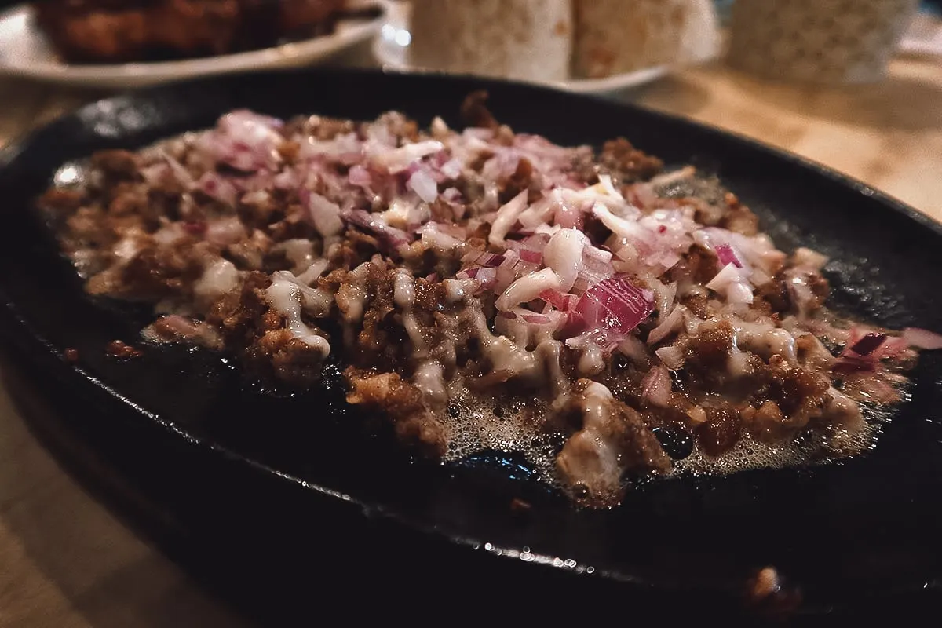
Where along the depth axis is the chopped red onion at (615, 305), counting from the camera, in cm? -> 19.7
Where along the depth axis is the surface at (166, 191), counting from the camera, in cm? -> 24.8
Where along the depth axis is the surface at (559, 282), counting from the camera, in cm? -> 19.7
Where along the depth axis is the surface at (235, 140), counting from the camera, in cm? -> 26.3
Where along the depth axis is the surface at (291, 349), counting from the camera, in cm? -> 18.9
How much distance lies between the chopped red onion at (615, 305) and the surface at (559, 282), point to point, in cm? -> 1.3
